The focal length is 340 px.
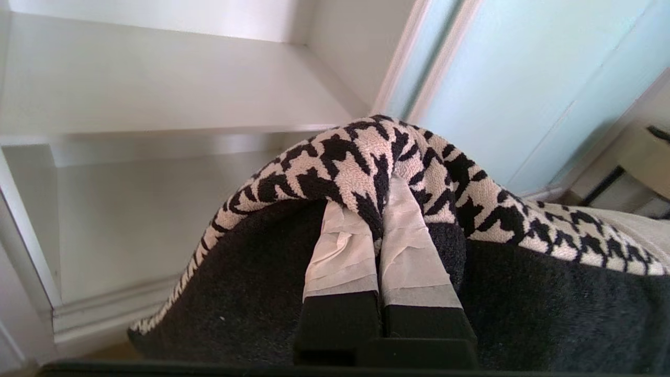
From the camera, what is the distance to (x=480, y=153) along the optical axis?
99.1 centimetres

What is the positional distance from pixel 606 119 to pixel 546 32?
960mm

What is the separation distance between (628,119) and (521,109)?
98.5 centimetres

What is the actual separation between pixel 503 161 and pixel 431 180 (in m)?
1.115

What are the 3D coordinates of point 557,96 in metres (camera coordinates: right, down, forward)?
(0.650, -0.283, 1.006)

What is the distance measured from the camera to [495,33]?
66.4cm

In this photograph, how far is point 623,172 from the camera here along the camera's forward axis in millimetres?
1510

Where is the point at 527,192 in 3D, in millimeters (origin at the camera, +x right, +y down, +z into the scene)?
(863, -4, 1551)

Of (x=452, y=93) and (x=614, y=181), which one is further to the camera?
(x=614, y=181)

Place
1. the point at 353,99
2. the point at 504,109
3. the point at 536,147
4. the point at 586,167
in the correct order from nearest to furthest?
the point at 353,99
the point at 504,109
the point at 536,147
the point at 586,167

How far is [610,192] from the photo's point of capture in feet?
5.232

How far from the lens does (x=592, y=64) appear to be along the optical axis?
980mm

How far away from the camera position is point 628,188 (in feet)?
5.059

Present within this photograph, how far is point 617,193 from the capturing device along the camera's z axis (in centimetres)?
157.4

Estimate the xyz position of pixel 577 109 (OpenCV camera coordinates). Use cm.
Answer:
(81.5, -28.4, 116.0)

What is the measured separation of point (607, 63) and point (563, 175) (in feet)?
2.733

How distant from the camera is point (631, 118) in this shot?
4.966ft

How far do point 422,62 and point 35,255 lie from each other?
27.38 inches

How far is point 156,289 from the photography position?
658mm

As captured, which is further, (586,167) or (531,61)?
(586,167)

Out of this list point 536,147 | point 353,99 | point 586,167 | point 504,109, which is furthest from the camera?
point 586,167

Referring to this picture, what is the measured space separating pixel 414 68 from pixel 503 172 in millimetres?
721
